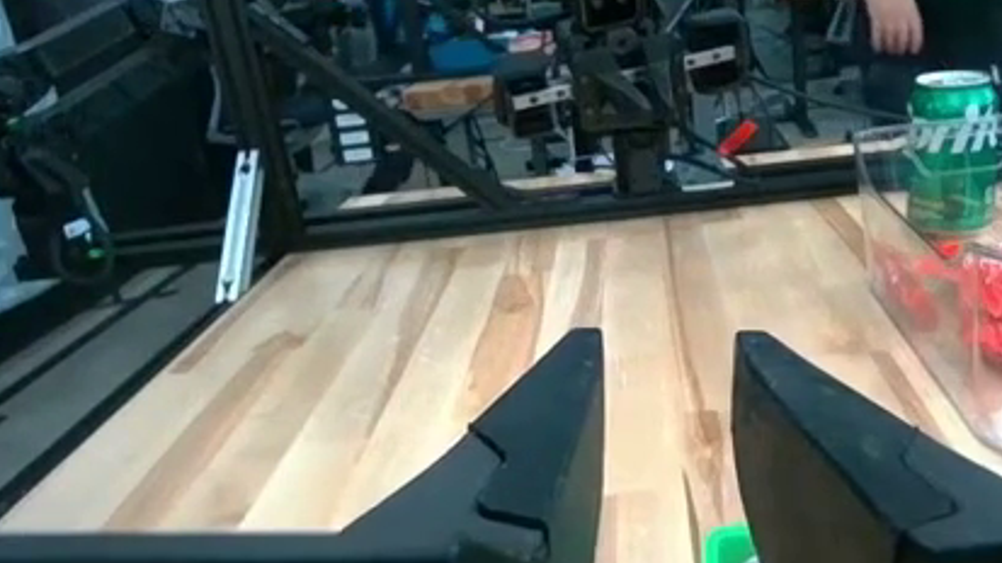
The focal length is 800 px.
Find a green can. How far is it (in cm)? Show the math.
Pixel: (949, 209)
Endpoints: (913, 152), (995, 152)
Size in pixels = 995 - 913 = 82 px
True size ≈ 6.0 cm
Depth = focal length * true size / size in pixels = 800 * 6.0 / 82 = 58.5 cm
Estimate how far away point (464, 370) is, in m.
0.515
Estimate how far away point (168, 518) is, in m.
0.398
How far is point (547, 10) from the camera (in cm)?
61.3
